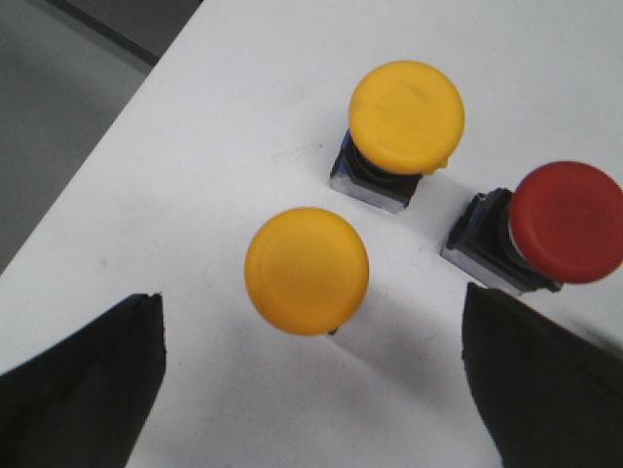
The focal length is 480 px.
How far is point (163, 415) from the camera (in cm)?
20.4
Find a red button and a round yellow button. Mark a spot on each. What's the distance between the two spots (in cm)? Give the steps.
Red button: at (566, 205), depth ≈ 15.0 cm
Round yellow button: at (306, 268), depth ≈ 14.4 cm
Difference across the image ≈ 8.3 cm
Depth difference = 15.0 - 14.4 = 0.6 cm
Straight-line distance = √(difference across the image² + depth difference²) = √(8.3² + 0.6²) = 8.3 cm
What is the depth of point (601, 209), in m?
0.150
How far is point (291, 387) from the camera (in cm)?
20.8
